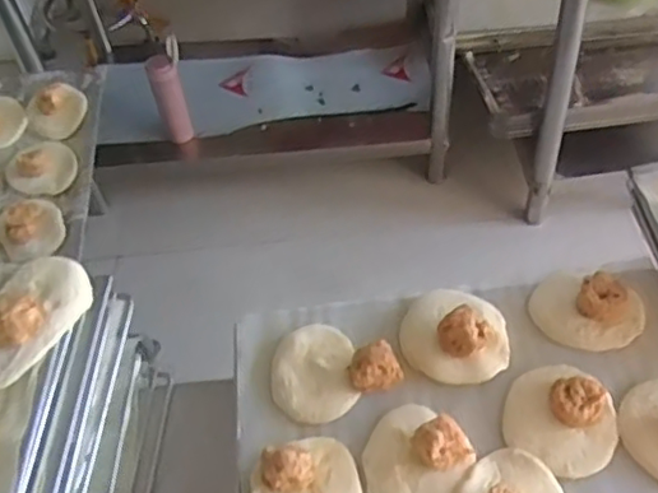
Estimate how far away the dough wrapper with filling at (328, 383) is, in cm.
63.0
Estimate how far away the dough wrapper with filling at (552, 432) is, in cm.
59.5
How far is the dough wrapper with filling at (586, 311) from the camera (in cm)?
65.4
